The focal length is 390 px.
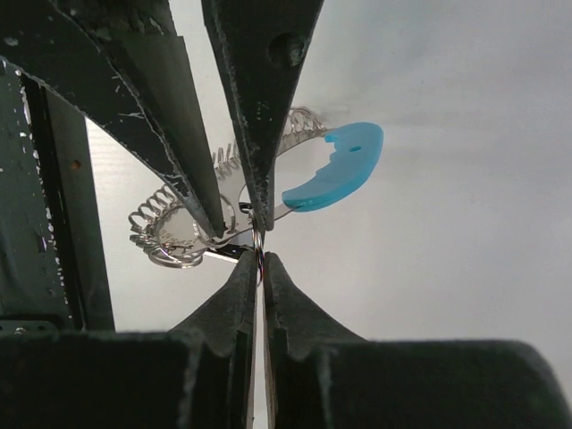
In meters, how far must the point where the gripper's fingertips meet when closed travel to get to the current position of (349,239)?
0.226

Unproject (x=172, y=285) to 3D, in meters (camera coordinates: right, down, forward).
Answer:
(-0.111, 0.069, 0.368)

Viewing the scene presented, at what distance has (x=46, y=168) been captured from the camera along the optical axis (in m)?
0.305

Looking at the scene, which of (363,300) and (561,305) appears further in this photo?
(561,305)

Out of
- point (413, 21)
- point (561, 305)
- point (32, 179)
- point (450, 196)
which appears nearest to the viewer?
point (413, 21)

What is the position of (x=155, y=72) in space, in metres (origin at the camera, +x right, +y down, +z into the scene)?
(-0.031, -0.033, 0.088)

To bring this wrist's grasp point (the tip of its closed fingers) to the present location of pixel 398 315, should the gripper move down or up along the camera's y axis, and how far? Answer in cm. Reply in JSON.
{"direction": "down", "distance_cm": 9.1}

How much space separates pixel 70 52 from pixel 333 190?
0.121 meters

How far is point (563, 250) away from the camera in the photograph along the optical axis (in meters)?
0.395

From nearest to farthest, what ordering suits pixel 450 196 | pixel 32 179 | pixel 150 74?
pixel 150 74 → pixel 32 179 → pixel 450 196

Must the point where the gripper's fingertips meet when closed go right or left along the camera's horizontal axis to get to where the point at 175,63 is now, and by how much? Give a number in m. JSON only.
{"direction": "left", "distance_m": 0.022}

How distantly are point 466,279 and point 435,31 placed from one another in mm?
241

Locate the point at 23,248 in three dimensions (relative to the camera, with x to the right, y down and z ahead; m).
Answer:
(-0.237, 0.030, 0.331)

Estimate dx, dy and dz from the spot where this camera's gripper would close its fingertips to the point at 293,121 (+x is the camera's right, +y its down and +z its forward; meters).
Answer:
(0.016, -0.089, 0.148)

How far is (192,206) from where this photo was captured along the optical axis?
0.120m

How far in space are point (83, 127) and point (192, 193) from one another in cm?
24.0

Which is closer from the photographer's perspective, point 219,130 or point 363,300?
point 219,130

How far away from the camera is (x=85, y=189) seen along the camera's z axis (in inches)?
12.82

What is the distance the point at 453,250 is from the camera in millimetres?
382

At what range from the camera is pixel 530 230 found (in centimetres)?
37.9

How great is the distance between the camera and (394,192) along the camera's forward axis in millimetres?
345

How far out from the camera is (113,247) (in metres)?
0.341

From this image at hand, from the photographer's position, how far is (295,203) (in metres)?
0.170

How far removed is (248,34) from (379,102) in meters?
0.256

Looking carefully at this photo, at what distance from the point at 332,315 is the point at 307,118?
211 mm

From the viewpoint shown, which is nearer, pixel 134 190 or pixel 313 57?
pixel 313 57

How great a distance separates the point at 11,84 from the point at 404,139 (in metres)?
0.305
